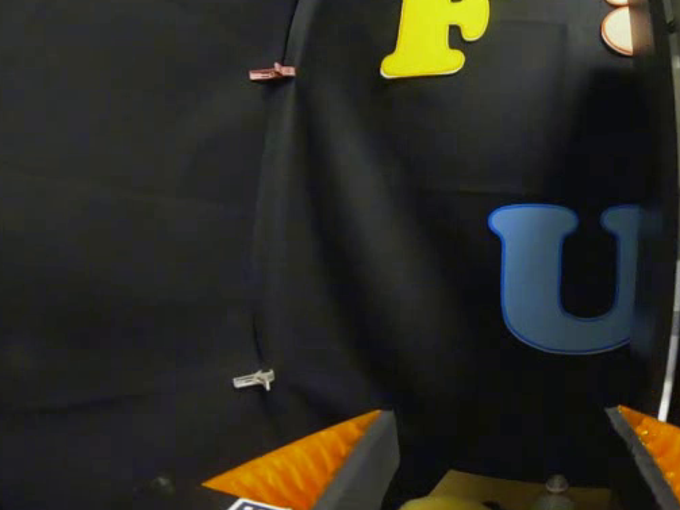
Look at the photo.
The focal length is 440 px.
Give me the depth of the spot at pixel 364,37. Answer in m. Number only.
=> 0.883
How far is the spot at pixel 417,449 from where the picture was taken in m? Number only.
=> 0.898
Compute the depth of the spot at pixel 360,392 in camera coordinates. Answer in m. Number only.
=> 0.902
Can you tell if the spot at pixel 522,144 is closer to the camera than the spot at pixel 338,50? (Y/N)
=> Y
